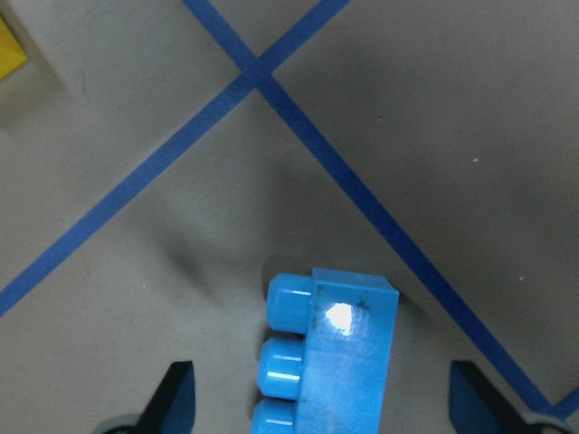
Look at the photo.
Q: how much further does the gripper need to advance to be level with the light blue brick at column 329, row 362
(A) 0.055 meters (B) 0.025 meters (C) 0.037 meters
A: B
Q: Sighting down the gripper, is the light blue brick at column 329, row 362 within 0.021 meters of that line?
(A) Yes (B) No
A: A
